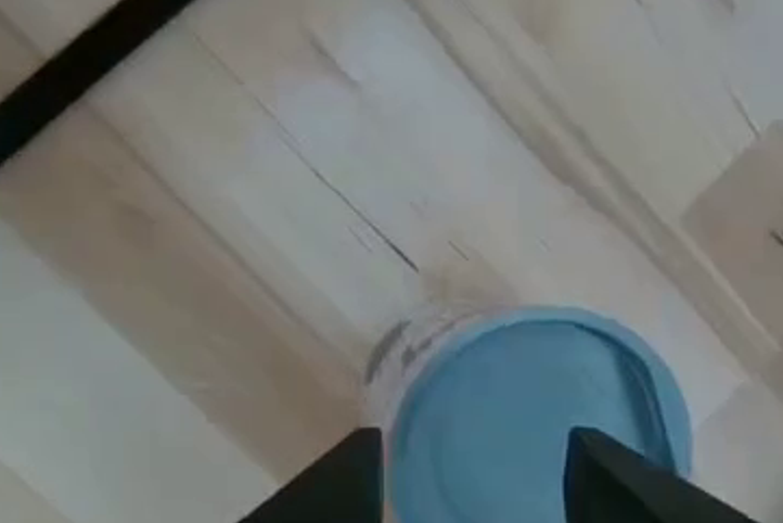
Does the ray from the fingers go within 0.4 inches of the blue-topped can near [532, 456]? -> No
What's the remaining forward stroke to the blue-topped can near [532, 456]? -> About 3 centimeters
